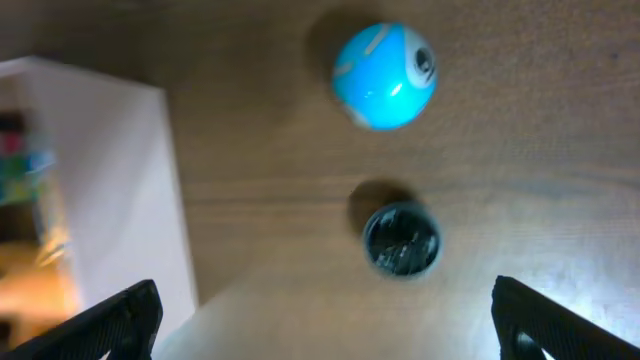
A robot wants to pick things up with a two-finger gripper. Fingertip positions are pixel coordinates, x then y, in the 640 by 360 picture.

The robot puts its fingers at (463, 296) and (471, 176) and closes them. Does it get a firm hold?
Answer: No

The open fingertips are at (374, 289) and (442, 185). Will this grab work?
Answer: Yes

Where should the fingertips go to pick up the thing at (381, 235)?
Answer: [[350, 243], [453, 227]]

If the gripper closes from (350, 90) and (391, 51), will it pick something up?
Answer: No

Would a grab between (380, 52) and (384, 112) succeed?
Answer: No

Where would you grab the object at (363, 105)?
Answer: [[319, 84], [452, 79]]

